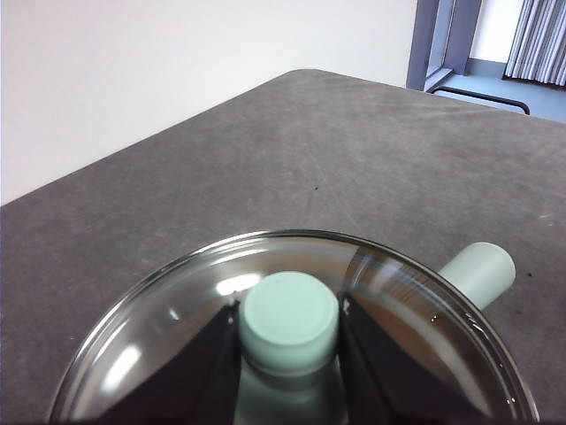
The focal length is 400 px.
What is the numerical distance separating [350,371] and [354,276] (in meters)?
0.10

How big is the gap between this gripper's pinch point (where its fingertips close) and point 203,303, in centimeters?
6.0

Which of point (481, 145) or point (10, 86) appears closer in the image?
point (10, 86)

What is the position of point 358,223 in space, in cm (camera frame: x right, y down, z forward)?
(7.7, 1.2, 44.6)

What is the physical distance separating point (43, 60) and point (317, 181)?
350mm

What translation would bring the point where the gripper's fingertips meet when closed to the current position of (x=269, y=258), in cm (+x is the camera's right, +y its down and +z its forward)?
(-1.0, -0.5, 5.8)

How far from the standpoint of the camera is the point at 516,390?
14.0 centimetres

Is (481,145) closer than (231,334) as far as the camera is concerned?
No

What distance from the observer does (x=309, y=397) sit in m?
0.11

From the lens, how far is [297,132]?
0.62 metres

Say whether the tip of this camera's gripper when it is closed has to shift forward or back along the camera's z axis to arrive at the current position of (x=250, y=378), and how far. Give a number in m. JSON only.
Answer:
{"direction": "back", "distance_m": 0.020}

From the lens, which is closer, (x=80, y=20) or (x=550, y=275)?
(x=550, y=275)

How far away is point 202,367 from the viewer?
0.08m

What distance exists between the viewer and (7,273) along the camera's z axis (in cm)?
39.3

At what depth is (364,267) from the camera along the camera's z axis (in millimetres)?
184

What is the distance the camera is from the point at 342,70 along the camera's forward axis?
102.9 centimetres

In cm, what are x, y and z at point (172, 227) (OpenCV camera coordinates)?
(-13.0, 1.7, 44.5)

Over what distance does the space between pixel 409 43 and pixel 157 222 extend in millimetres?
1167

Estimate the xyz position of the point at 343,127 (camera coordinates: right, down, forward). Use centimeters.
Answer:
(8.5, -13.4, 63.3)

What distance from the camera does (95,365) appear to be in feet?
0.49

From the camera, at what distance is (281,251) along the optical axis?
193 mm

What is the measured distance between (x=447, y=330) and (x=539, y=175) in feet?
1.45

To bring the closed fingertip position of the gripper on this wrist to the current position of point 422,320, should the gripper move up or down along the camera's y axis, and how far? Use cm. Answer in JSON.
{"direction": "down", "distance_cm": 1.9}

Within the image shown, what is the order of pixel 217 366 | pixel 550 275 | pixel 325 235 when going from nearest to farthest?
pixel 217 366, pixel 325 235, pixel 550 275

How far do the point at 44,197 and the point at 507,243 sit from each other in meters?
0.53

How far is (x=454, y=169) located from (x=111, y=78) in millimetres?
470

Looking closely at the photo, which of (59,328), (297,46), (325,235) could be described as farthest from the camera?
(297,46)
